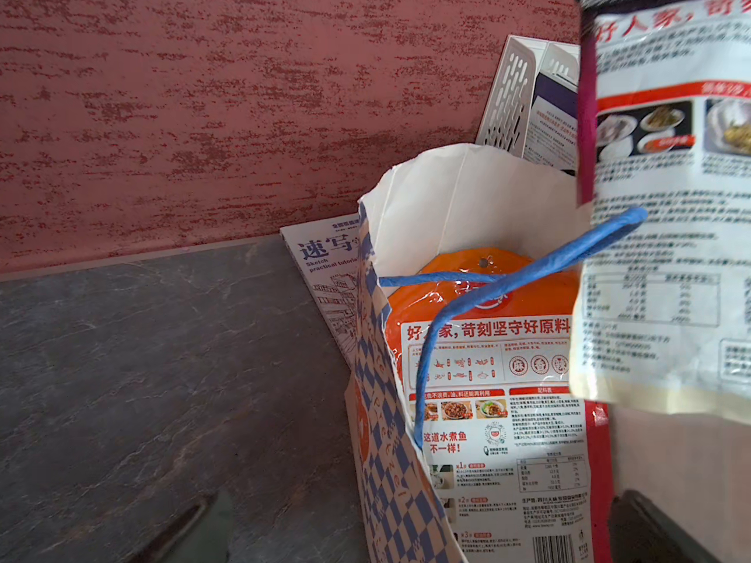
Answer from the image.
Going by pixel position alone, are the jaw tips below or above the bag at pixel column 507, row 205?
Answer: below
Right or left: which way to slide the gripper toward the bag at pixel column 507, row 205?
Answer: right
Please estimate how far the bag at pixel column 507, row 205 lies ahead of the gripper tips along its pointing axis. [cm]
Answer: 25.8 centimeters
